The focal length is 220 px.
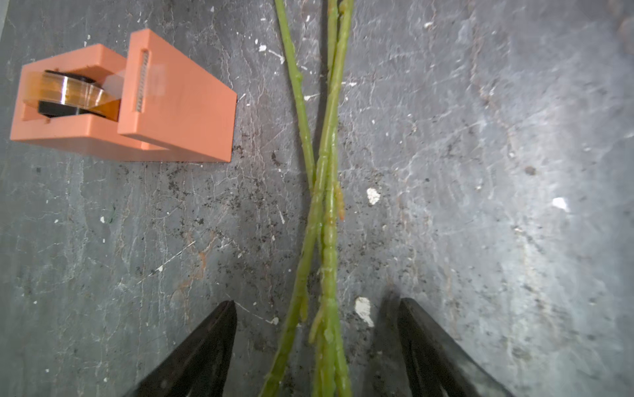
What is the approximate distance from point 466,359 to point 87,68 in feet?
0.62

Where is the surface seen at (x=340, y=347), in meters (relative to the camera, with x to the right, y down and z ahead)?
(0.012, 0.071, 0.107)

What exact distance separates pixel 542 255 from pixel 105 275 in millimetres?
275

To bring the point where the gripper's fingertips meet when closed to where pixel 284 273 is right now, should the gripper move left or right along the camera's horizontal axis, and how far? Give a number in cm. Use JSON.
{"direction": "left", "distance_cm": 1.8}

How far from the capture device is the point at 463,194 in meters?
0.10

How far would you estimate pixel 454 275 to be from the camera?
0.10 m

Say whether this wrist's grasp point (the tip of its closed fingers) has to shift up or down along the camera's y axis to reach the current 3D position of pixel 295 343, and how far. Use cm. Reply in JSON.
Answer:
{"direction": "down", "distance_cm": 2.6}

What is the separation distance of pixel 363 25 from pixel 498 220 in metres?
0.11

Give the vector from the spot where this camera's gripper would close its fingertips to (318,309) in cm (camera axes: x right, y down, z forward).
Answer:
(0.1, 0.8, 2.0)

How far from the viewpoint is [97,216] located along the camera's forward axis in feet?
0.61

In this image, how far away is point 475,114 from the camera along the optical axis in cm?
9.9

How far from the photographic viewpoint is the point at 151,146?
12.3 cm

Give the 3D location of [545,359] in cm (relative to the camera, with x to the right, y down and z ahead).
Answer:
(8.7, 6.0, 8.4)

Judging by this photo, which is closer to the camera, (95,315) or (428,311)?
(428,311)

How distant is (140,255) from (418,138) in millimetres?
201

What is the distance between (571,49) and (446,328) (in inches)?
4.70

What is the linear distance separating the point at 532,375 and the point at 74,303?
0.30 m

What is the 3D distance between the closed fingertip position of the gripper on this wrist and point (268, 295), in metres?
0.04

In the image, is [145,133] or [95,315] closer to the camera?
[145,133]

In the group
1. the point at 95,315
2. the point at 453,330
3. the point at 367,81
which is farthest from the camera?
the point at 95,315

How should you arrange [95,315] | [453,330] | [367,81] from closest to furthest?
[453,330] → [367,81] → [95,315]

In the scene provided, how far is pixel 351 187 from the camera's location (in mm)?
115

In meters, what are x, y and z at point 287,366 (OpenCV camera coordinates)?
(-0.016, 0.088, 0.118)

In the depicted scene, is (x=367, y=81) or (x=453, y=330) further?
(x=367, y=81)

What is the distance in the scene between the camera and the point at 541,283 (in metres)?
0.09

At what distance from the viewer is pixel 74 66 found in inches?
4.41

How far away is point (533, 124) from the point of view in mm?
92
